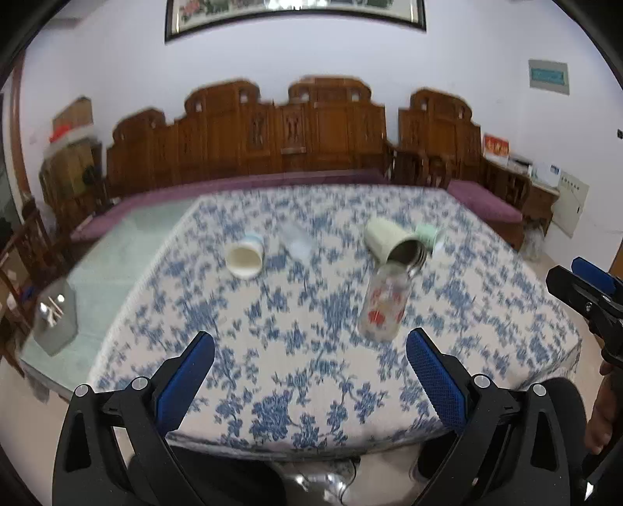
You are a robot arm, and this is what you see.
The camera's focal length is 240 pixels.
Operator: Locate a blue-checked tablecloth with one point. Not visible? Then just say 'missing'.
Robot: missing
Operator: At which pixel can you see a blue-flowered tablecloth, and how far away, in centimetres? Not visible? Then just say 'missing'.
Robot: (273, 350), 32.0 cm
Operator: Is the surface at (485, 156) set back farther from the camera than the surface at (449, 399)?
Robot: yes
